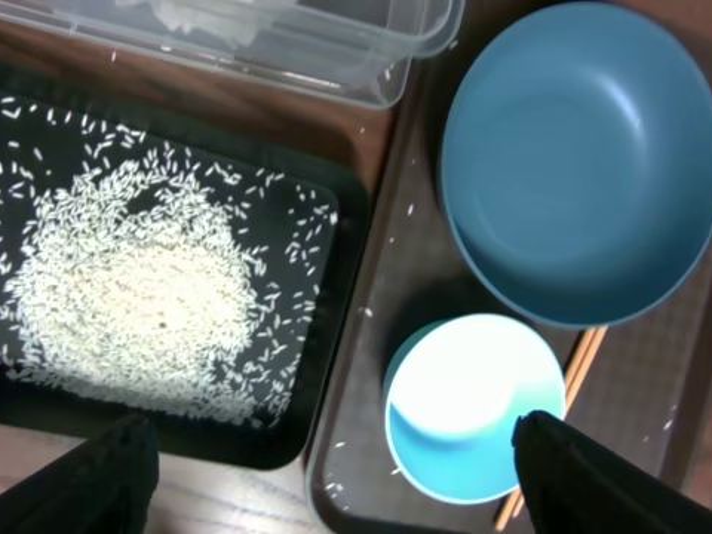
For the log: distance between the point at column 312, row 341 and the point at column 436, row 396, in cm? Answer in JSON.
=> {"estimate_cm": 9.8}
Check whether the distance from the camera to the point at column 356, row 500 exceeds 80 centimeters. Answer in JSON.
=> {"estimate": false}
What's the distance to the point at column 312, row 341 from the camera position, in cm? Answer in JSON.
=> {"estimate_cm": 32.3}
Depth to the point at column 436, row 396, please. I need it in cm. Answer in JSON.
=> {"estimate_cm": 34.4}
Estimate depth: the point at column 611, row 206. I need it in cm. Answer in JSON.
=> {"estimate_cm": 36.5}
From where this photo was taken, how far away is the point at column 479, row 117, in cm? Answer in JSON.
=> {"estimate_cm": 33.6}
